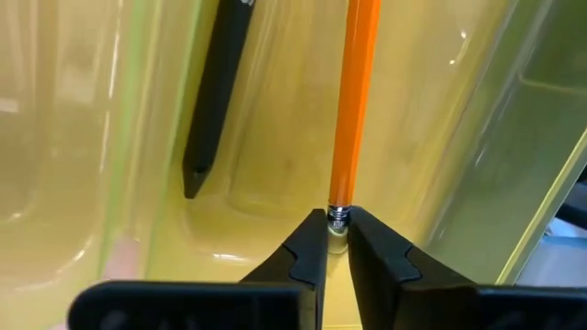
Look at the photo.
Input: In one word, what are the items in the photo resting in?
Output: Container
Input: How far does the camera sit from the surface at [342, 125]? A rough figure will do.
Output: Around 0.09 m
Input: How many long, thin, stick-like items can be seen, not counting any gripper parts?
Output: There are two of them.
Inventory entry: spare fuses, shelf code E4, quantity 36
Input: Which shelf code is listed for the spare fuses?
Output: Shelf code E4
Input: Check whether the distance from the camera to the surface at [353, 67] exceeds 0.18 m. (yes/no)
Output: No
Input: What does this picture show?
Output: A black gripper is at the eraser end of an orange pencil in a yellowish plastic container, with a dark, pencil-like stick lying nearby.
